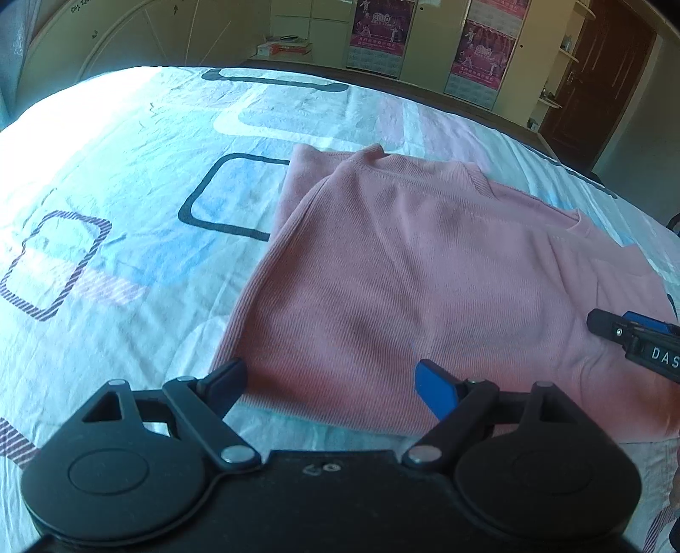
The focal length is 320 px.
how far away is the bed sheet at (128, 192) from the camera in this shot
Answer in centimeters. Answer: ~24.2 cm
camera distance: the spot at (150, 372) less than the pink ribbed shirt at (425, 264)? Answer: yes
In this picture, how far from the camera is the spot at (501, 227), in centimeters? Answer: ~24.8 cm
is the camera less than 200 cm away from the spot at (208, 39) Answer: yes
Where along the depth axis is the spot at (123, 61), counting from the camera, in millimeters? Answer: ~683 mm
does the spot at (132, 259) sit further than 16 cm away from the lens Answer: yes
